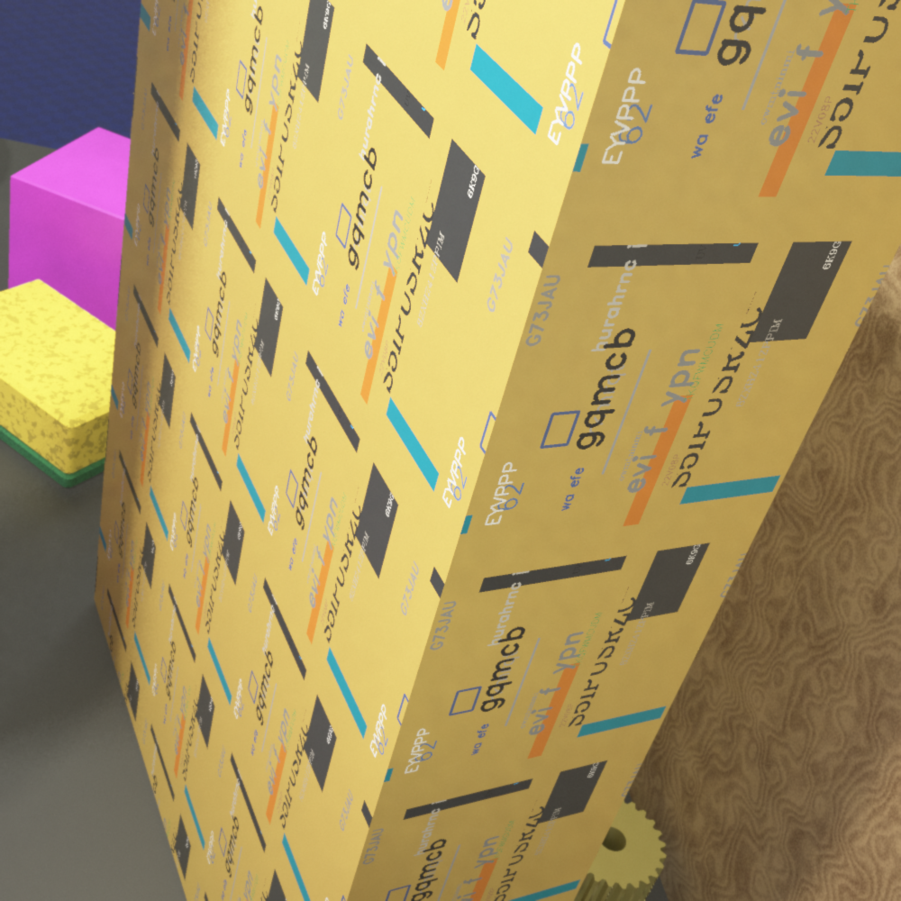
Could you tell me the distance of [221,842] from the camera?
311 mm

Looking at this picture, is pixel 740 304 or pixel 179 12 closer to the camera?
pixel 740 304

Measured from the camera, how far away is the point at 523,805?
0.788 feet

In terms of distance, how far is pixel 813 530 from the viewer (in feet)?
1.05

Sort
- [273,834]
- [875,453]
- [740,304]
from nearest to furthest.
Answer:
[740,304] < [273,834] < [875,453]

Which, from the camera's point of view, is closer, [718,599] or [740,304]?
[740,304]

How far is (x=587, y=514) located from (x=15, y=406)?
1.092 feet

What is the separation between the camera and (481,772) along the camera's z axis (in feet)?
0.74

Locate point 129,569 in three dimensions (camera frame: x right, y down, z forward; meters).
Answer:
(-0.097, 0.036, 0.375)

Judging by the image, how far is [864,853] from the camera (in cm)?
29.4

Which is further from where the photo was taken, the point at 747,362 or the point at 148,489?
the point at 148,489

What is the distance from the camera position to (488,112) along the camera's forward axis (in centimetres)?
16.2

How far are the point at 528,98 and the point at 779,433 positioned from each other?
73 millimetres

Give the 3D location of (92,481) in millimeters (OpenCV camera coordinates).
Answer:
(-137, 12, 476)

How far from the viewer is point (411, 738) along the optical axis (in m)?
0.21

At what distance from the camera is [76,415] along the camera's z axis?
1.491 ft

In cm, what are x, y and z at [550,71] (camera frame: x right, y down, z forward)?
(1.2, -4.5, 14.9)

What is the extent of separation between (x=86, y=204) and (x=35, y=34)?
2.09 meters

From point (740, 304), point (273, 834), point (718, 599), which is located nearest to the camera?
point (740, 304)

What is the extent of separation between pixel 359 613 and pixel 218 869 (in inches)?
5.22

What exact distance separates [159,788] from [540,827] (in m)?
0.16

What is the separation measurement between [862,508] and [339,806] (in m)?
0.15

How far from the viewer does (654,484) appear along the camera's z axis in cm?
19.2
